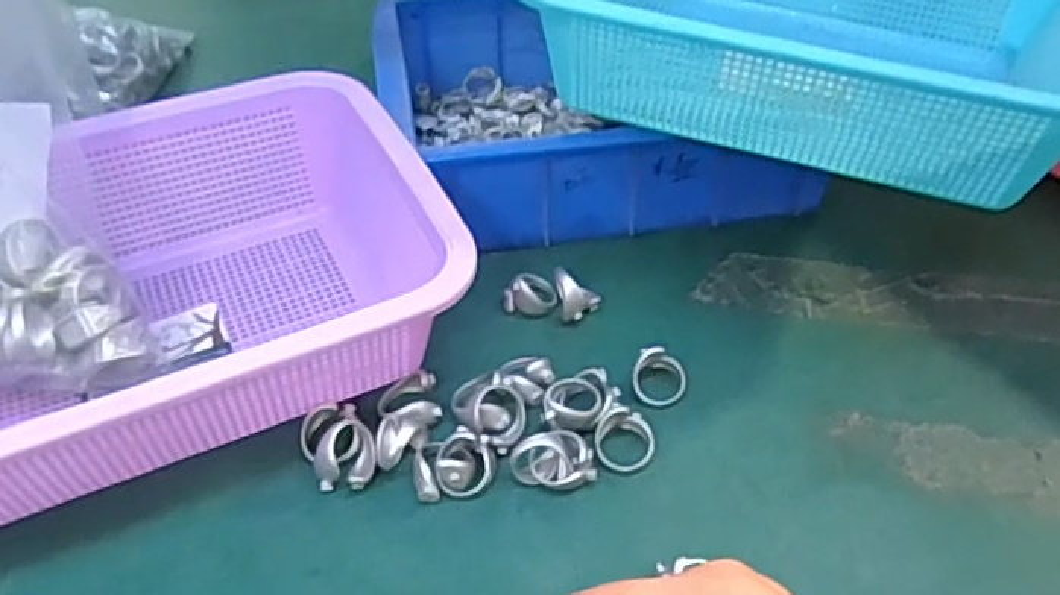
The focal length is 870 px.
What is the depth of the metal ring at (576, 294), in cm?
42.4
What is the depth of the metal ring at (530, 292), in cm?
43.4
